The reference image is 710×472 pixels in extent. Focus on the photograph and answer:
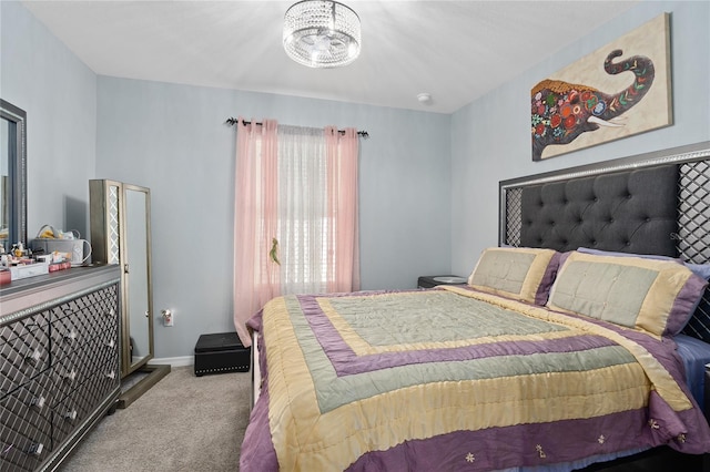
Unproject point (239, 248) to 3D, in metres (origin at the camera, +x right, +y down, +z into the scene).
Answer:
(-1.05, 0.12, 3.14)

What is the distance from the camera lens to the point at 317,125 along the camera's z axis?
3.40 metres

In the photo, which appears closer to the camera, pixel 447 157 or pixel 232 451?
pixel 232 451

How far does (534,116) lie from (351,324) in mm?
2176

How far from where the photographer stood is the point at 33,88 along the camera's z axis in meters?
2.12

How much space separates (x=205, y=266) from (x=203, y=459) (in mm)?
1722

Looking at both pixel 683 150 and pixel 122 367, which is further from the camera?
pixel 122 367

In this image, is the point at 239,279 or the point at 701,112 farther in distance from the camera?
the point at 239,279

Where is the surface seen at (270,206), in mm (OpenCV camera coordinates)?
(-781, -271, 3203)

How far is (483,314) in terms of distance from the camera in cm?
182

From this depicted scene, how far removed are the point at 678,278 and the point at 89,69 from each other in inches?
159

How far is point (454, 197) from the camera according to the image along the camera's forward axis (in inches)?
149

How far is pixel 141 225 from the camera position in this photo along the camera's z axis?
2.80 meters

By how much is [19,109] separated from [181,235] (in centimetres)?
138

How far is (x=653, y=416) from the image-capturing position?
4.15 feet

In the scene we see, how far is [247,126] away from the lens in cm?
319

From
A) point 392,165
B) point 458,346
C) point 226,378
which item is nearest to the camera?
point 458,346

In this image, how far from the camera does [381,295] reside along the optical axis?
2334 mm

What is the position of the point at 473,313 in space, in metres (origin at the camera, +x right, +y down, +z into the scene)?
(0.63, 0.41, 1.85)

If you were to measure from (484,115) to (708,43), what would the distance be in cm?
169

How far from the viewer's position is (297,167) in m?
3.30

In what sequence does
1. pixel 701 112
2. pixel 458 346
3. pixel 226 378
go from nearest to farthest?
pixel 458 346 < pixel 701 112 < pixel 226 378

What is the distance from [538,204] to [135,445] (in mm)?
3002
